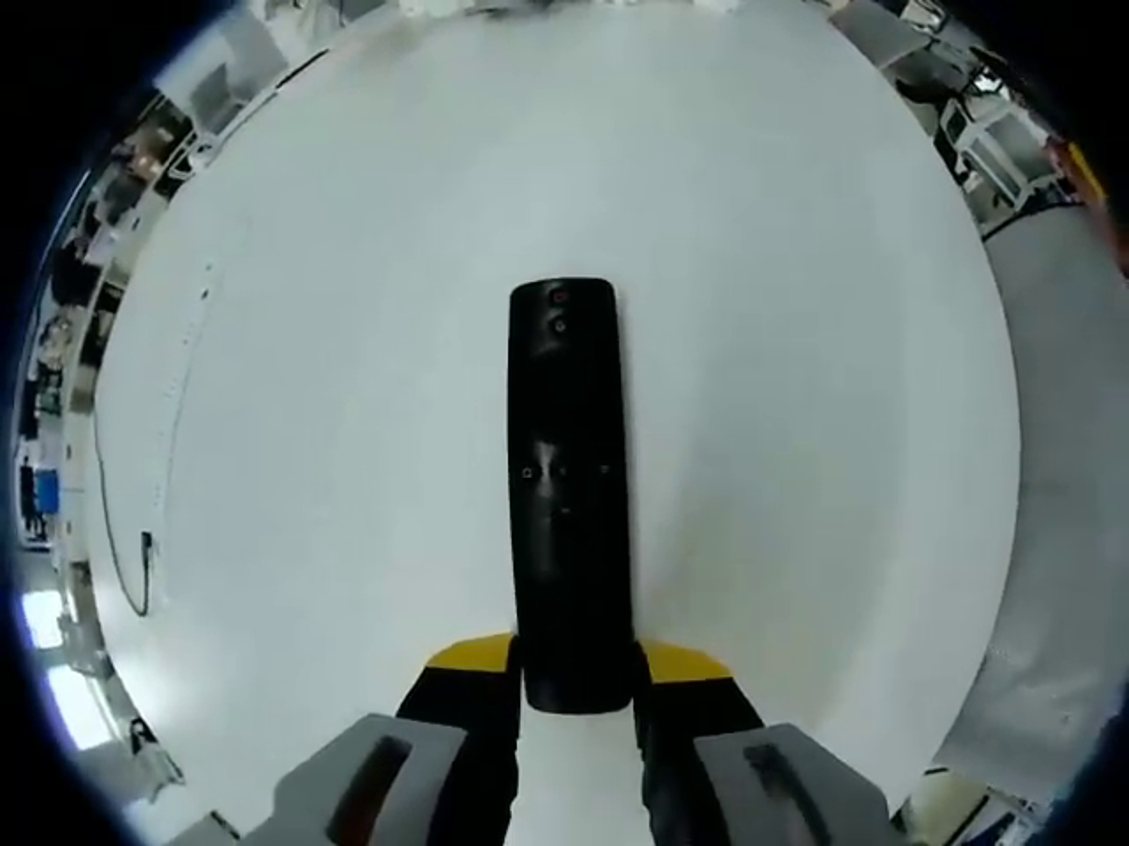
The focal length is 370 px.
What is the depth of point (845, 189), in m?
0.13
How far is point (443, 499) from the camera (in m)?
0.13
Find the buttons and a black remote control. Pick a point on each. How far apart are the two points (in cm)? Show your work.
Buttons: at (561, 323), depth ≈ 11.0 cm
Black remote control: at (567, 494), depth ≈ 10.7 cm
Gap across the image ≈ 5.2 cm
Depth gap = 11.0 − 10.7 = 0.3 cm
Distance = √(gap across the image² + depth gap²) = √(5.2² + 0.3²) = 5.2 cm
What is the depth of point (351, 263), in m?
0.14
